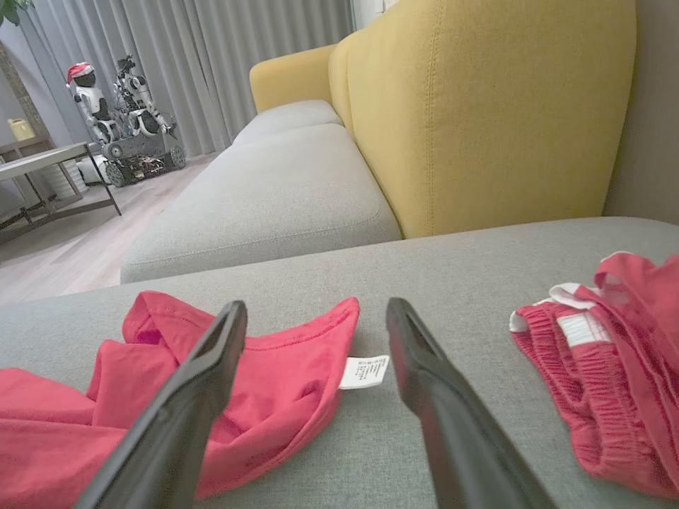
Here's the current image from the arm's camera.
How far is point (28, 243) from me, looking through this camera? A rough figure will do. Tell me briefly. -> Estimated at 200 cm.
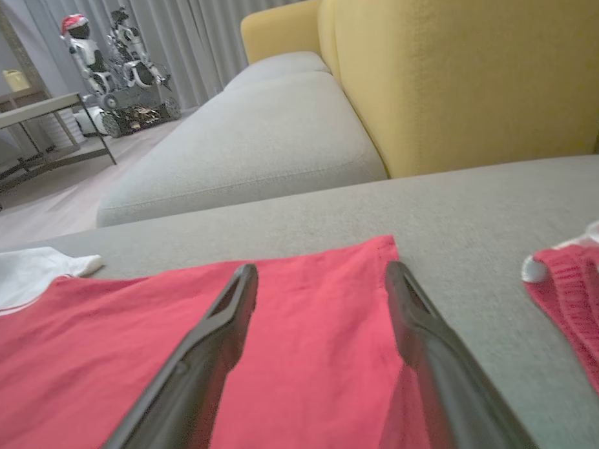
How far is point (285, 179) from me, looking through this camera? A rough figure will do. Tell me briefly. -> Estimated at 55 cm.
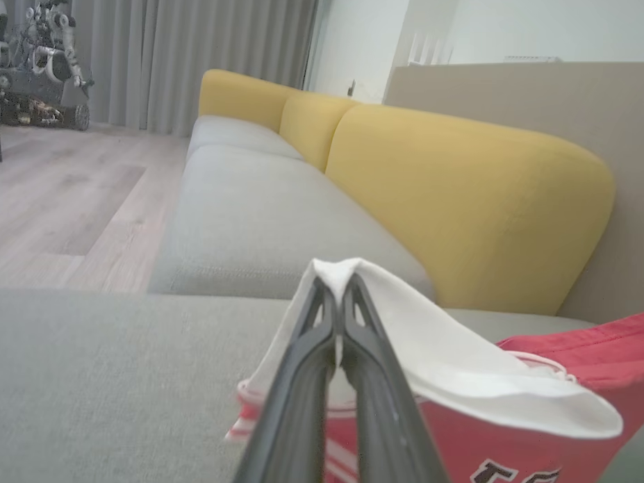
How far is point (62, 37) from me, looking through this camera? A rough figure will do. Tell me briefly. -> Estimated at 255 cm.
